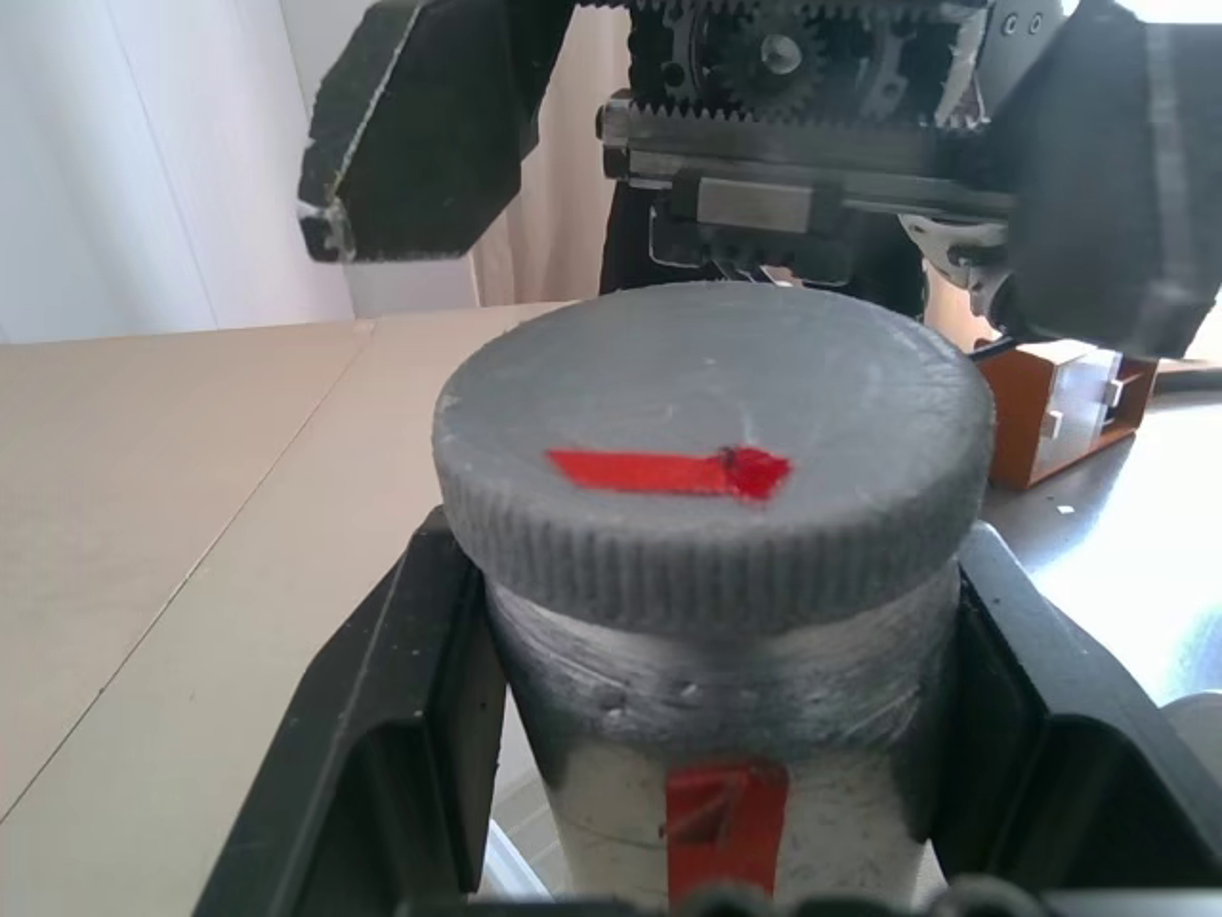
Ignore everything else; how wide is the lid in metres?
0.044

